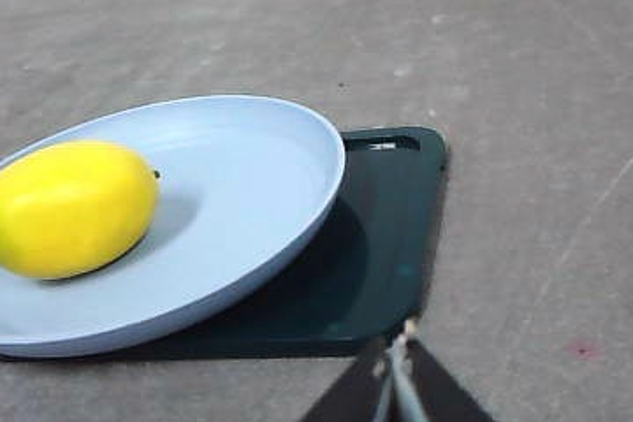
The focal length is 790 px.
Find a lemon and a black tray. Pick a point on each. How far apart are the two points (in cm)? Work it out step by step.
Lemon: pixel (69, 206), depth ≈ 33.5 cm
Black tray: pixel (350, 291), depth ≈ 33.0 cm
Offset in the image plane ≈ 12.4 cm
Depth offset = 33.5 - 33.0 = 0.5 cm
Distance = sqrt(offset in the image plane^2 + depth offset^2) = sqrt(12.4^2 + 0.5^2) = 12.4 cm
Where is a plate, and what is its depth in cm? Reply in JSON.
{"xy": [248, 164], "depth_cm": 41.7}
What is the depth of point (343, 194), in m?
0.40
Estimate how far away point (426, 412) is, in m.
0.10
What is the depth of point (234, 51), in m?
0.59
